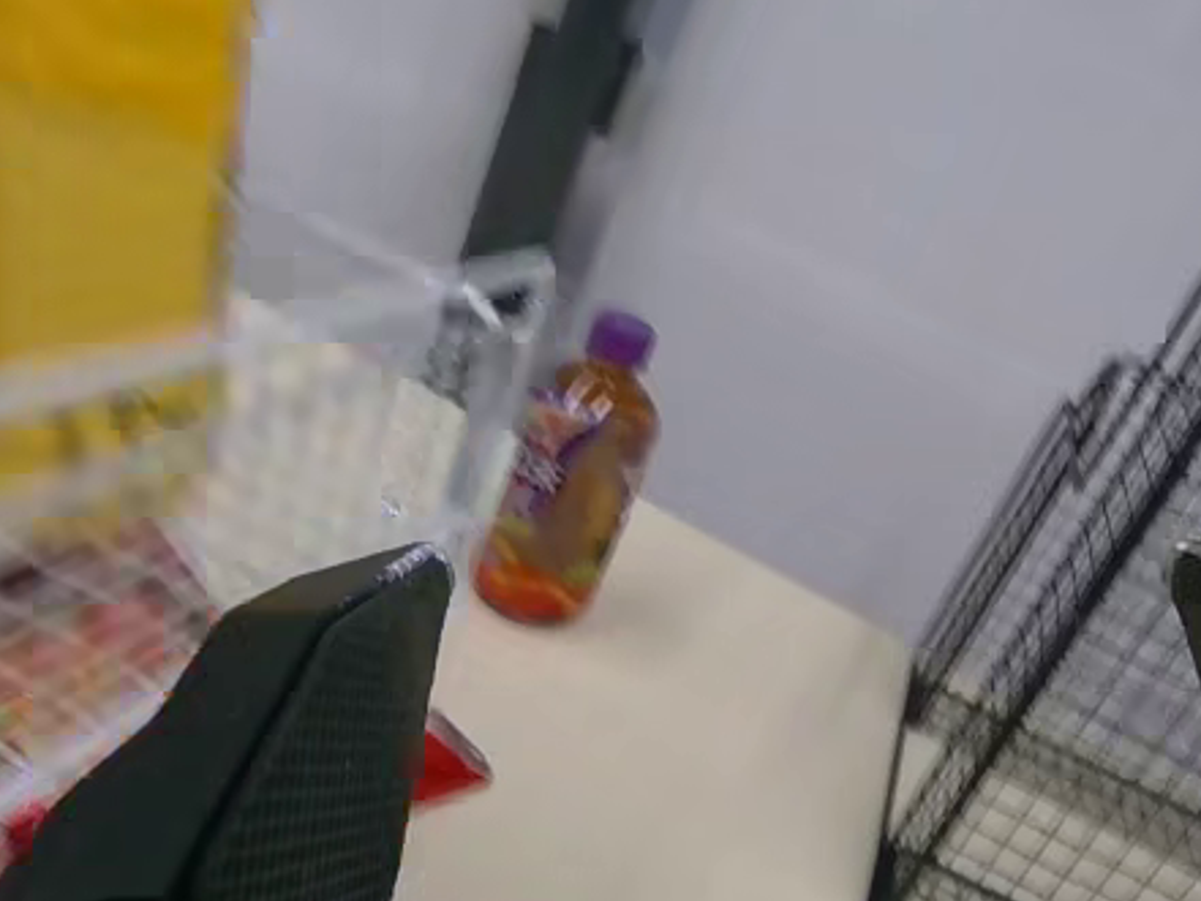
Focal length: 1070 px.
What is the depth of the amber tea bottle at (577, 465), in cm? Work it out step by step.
Real size ≈ 15.1 cm
Endpoints: (525, 622), (628, 315)
Size in pixels = √((628 − 525)² + (622 − 315)²) = 324 px
Distance from the camera = focal length × real size ÷ size in pixels = 1070 × 15.1 ÷ 324 = 49.9 cm
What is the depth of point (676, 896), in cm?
39.8
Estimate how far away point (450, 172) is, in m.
0.838
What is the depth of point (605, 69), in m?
0.746
